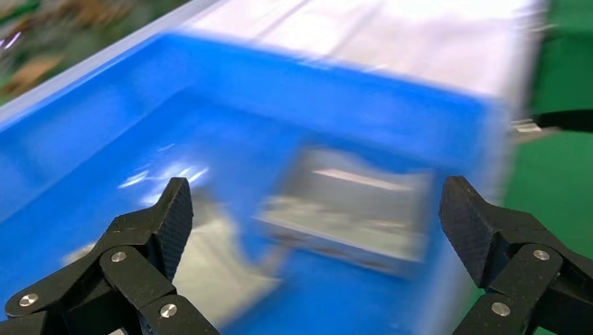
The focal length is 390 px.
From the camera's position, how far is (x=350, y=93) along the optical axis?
36.6cm

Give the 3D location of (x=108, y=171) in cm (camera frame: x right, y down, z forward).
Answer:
(-18.6, 0.4, 38.3)

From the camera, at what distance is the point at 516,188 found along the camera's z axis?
0.670 meters

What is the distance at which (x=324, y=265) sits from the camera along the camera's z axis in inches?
11.80

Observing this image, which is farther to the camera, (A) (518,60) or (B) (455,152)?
(A) (518,60)

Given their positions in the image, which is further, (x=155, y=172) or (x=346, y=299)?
(x=155, y=172)

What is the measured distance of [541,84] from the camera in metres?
1.185

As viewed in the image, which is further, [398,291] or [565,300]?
[398,291]

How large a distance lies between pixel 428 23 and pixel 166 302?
604 mm

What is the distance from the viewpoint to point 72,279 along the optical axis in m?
0.098

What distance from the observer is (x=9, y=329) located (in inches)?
3.25

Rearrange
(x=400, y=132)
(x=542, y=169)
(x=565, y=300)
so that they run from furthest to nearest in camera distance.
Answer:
1. (x=542, y=169)
2. (x=400, y=132)
3. (x=565, y=300)

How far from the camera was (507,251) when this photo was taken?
115 millimetres

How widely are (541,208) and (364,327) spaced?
504mm

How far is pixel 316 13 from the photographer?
2.226 feet

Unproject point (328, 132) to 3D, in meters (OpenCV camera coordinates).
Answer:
(0.032, -0.036, 0.402)

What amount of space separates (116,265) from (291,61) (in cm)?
30.4

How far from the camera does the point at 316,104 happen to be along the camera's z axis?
391 mm

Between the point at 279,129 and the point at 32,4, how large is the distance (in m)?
3.721

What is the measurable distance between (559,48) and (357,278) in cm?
116.4

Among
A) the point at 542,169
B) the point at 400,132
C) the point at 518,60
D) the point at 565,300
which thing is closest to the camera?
the point at 565,300

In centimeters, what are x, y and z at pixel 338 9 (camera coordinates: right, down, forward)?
(7.2, -27.4, 67.7)

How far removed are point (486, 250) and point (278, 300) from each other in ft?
0.617
